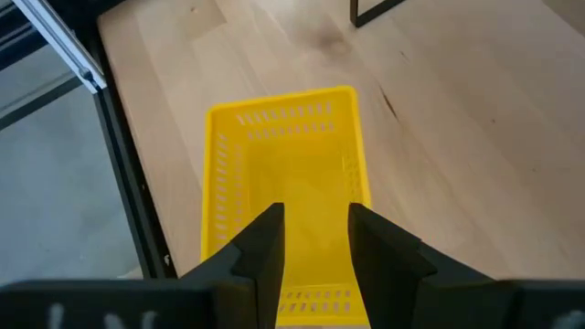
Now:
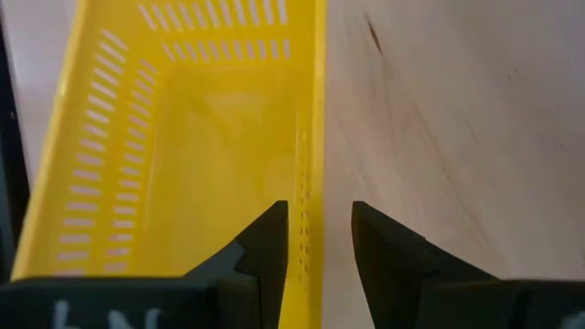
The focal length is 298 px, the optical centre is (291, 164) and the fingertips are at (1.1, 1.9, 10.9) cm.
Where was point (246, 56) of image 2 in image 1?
[302, 132]
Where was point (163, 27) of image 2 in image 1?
[249, 123]
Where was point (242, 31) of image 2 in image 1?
[301, 120]
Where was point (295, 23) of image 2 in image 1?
[337, 112]
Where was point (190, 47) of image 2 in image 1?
[265, 132]
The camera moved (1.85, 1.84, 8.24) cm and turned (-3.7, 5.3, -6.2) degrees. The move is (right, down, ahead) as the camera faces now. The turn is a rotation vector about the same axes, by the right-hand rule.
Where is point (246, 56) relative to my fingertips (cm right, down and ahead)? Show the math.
Match in image 1: (302, 132)
Lens distortion: small
With the camera's turn undone = (302, 132) rotated by (3.7, -5.3, 6.2) degrees = (279, 112)
Parallax in y = 112 − 56 = 56 px
Pixels from centre = 112 − 164 = -52 px
Depth = (focal length × move down − pixels from centre × move ahead) / parallax = (298 × 1.84 − (-52) × 8.24) / 56 = (548.32 − (-428.48)) / 56 = 976.8 / 56 = 17.4 cm
Right of the camera = (x − centre x) × depth / focal length = (246 − 291) × 17.4 / 298 = -2.6 cm
Down from the camera = (y − centre y) × depth / focal length = (56 − 164) × 17.4 / 298 = -6.3 cm
Offset = (right, down, depth) − fingertips = (-2.6, -6.3, 17.4) − (1.1, 1.9, 10.9) = (-3.7, -8.2, 6.5) cm
Between the fingers? no
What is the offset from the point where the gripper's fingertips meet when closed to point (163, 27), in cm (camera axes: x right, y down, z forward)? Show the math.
Match in image 1: (249, 123)
Lens distortion: small
With the camera's turn undone = (249, 123) rotated by (3.7, -5.3, 6.2) degrees = (226, 96)
Parallax in y = 96 − 27 = 69 px
Pixels from centre = 96 − 164 = -68 px
Depth = (focal length × move down − pixels from centre × move ahead) / parallax = (298 × 1.84 − (-68) × 8.24) / 69 = (548.32 − (-560.32)) / 69 = 1108.64 / 69 = 16.1 cm
Right of the camera = (x − centre x) × depth / focal length = (163 − 291) × 16.1 / 298 = -6.9 cm
Down from the camera = (y − centre y) × depth / focal length = (27 − 164) × 16.1 / 298 = -7.4 cm
Offset = (right, down, depth) − fingertips = (-6.9, -7.4, 16.1) − (1.1, 1.9, 10.9) = (-8.0, -9.3, 5.2) cm
Between the fingers? no
